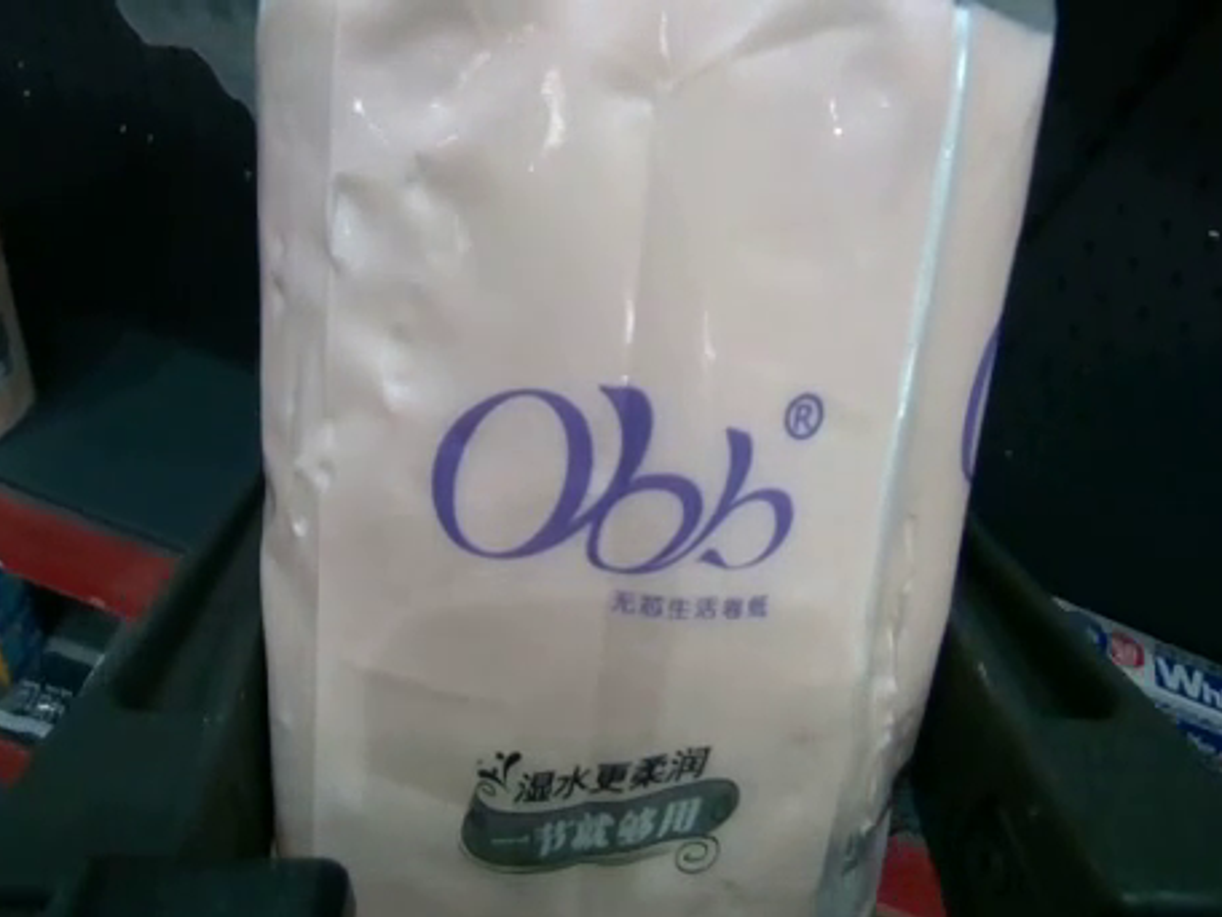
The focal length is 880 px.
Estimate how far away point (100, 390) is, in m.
0.48
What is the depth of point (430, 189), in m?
0.07
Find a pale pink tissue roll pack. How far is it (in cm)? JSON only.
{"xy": [639, 215], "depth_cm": 6.6}
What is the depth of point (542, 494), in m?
0.07
